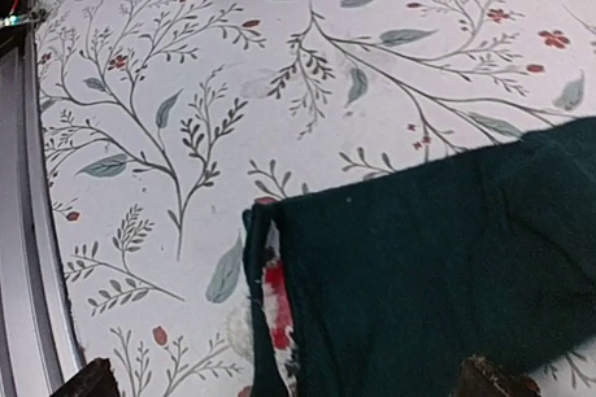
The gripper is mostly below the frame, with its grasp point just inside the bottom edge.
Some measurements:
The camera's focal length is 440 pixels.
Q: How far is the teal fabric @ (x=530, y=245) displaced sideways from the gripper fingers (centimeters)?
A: right by 8.2cm
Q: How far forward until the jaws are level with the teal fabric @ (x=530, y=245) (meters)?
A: 0.043m
